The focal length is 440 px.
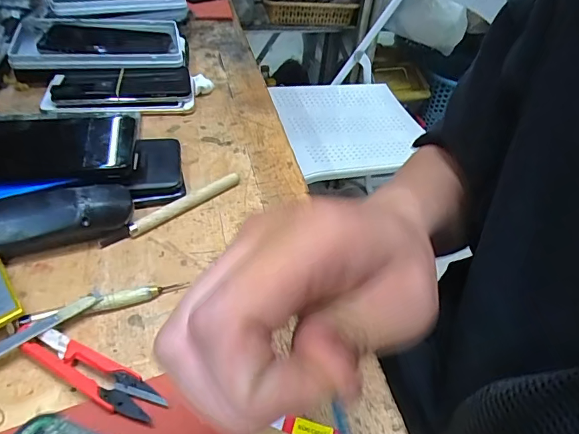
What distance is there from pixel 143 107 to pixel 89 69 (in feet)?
0.267

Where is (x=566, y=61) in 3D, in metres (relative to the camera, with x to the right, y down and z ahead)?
(0.137, -0.077, 0.219)

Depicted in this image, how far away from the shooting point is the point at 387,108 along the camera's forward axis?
4.020ft

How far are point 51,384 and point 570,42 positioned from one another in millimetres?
331

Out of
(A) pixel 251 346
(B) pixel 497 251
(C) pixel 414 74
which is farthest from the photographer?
(C) pixel 414 74

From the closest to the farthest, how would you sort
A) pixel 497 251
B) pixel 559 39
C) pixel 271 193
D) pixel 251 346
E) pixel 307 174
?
1. pixel 251 346
2. pixel 559 39
3. pixel 497 251
4. pixel 271 193
5. pixel 307 174

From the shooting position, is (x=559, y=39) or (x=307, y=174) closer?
(x=559, y=39)

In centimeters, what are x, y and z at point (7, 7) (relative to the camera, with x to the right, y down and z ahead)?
(-32.7, -24.3, 51.4)

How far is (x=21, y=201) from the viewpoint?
31.5 centimetres

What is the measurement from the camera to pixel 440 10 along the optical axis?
1.193 m

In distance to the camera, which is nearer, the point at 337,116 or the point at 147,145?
the point at 147,145

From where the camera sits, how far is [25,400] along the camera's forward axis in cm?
24.7

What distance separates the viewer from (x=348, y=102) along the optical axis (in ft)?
3.952

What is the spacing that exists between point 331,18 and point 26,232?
112.2cm

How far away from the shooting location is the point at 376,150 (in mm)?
1029

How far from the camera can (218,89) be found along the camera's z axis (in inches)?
20.81

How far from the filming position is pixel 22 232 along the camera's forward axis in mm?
304

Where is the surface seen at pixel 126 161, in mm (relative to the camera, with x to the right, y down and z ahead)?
(-127, -43, 346)

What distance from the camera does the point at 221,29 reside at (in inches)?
26.35

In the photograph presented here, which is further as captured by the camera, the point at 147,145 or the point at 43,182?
the point at 147,145

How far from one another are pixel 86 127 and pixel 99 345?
7.38 inches

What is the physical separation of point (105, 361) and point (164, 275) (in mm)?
77

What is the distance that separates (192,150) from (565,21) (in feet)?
1.050
